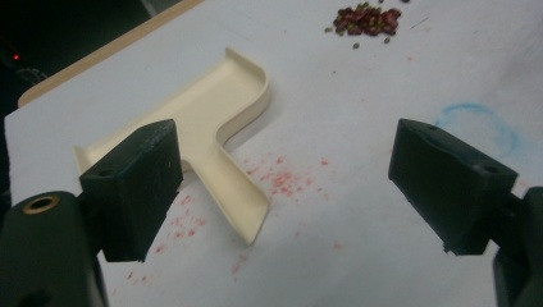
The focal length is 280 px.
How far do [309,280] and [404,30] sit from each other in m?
0.240

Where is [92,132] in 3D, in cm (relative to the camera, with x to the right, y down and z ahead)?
(-18.4, -2.2, 28.4)

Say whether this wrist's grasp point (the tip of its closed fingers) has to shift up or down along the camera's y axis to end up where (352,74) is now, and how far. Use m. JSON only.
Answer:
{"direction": "up", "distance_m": 0.064}

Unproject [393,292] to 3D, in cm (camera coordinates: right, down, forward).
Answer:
(6.2, 7.0, 13.9)

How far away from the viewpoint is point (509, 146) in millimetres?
171

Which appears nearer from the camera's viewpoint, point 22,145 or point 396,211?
point 396,211

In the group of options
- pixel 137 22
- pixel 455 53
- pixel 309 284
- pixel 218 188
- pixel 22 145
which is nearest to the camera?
pixel 309 284

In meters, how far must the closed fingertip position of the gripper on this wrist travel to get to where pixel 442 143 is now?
0.053

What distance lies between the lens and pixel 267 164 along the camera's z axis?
205mm

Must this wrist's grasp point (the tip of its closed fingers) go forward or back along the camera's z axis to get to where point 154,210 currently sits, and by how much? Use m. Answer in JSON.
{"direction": "back", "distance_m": 0.027}

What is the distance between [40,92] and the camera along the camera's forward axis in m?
0.404

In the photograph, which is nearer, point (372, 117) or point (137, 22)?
point (372, 117)

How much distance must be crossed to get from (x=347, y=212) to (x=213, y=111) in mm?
153

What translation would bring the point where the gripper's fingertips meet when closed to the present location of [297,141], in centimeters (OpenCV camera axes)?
(1.5, -0.5, 10.4)

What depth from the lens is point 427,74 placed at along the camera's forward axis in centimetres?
22.1

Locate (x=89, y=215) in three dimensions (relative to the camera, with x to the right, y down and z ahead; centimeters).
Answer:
(-4.4, 1.5, 6.6)

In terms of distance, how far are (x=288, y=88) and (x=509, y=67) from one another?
0.168 meters

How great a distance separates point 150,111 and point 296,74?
0.150 m

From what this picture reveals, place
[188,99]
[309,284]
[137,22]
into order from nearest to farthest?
[309,284], [188,99], [137,22]

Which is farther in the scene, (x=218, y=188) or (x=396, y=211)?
(x=218, y=188)

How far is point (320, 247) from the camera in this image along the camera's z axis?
16.1 cm

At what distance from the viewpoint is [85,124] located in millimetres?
294

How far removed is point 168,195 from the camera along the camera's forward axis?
90mm

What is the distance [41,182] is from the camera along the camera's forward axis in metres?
0.257

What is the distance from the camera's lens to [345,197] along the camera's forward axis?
176 millimetres

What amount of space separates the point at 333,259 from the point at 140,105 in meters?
0.245

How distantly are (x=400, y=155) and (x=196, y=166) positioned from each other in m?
0.162
